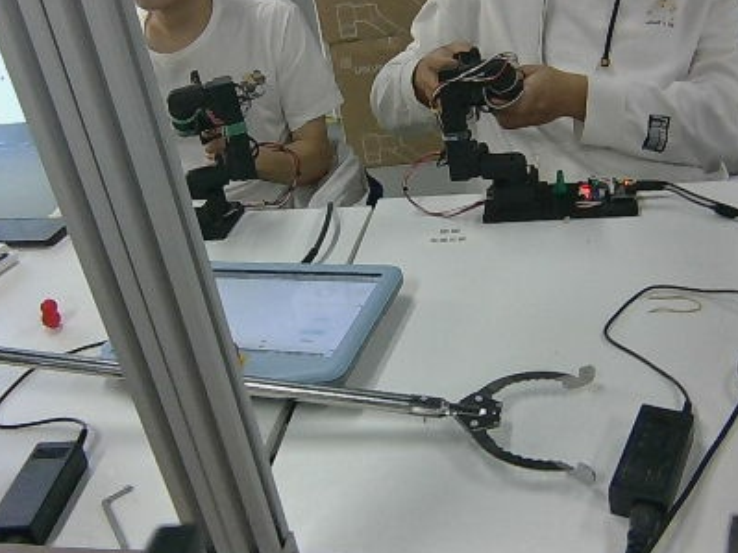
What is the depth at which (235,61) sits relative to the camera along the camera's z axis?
1518 mm

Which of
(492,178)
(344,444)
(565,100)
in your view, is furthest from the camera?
(565,100)

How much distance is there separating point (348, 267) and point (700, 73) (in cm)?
69.6

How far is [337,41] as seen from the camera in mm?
2910

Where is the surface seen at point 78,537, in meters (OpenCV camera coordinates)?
(-0.250, 0.224, 0.763)

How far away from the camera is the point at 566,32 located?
135.3cm

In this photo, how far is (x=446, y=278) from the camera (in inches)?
40.32

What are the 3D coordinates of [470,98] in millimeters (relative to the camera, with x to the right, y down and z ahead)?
(133, -233, 1112)

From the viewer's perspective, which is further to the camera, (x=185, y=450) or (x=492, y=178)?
(x=492, y=178)

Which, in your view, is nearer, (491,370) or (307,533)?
(307,533)

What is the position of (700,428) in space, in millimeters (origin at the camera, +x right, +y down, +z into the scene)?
(287, 132, 747)

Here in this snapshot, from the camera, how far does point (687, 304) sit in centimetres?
89.9

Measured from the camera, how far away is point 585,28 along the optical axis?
134.3 centimetres

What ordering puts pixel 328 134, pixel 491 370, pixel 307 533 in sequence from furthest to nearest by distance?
pixel 328 134, pixel 491 370, pixel 307 533

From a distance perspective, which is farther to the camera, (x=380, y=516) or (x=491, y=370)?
(x=491, y=370)

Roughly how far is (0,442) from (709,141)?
102.7 cm

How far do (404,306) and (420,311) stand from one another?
25 millimetres

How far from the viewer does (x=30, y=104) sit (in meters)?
0.415

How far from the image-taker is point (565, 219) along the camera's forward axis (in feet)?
3.587

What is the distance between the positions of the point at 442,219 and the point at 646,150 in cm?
36.4

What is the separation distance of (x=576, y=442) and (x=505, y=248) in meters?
0.349

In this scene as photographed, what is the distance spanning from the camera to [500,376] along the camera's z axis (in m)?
0.853

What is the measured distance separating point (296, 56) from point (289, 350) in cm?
79.7
